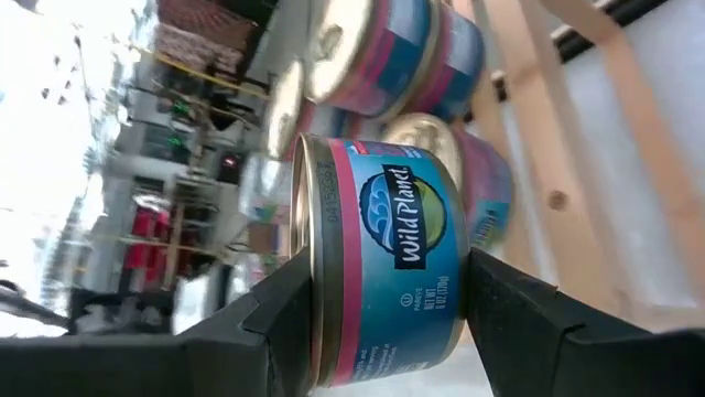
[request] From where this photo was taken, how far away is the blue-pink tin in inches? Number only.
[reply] 3.5
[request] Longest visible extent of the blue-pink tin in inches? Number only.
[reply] 2.7
